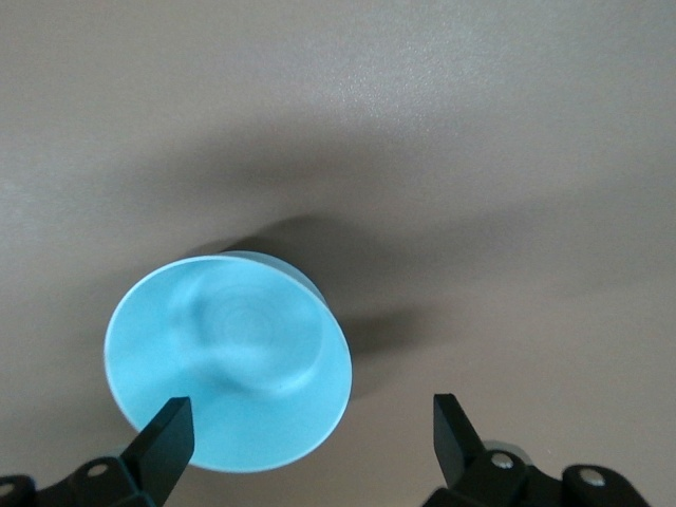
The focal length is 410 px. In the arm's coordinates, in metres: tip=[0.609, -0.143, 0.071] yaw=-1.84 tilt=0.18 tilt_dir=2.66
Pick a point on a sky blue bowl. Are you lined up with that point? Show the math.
Sky blue bowl: at (233, 332)
Where the gripper would land: (325, 322)
Error right in the picture ≈ -0.055 m
Error up in the picture ≈ -0.008 m
Picture right, in the arm's axes = (cos(yaw), sin(yaw)) = (cos(-1.84), sin(-1.84)) = (-0.266, -0.964)
Picture up, in the arm's axes = (-sin(yaw), cos(yaw)) = (0.964, -0.266)
Move = error right × picture right + error up × picture up = -0.055 × (-0.266, -0.964) + (-0.008) × (0.964, -0.266) = (0.007, 0.055) m
New position = tip + move = (0.609, -0.143) + (0.007, 0.055) = (0.616, -0.088) m
Distance to move = √(0.007² + 0.055²) = 0.055 m
Lined up (within 0.02 m)? 0.055 ≥ 0.02, so no
